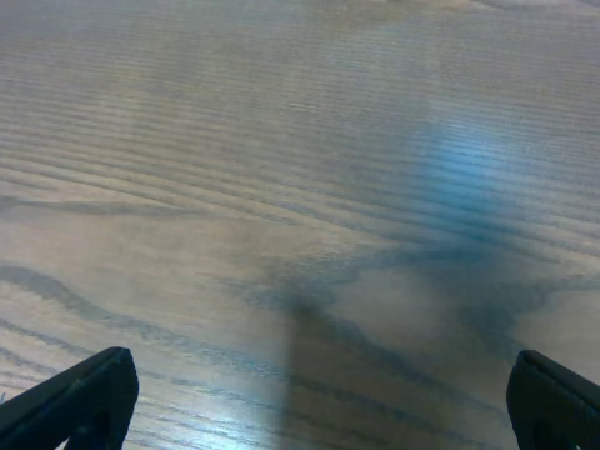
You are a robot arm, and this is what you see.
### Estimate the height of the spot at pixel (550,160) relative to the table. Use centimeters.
0.0 cm

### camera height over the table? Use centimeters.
20.0 cm

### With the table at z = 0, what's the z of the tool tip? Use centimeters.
10.0 cm

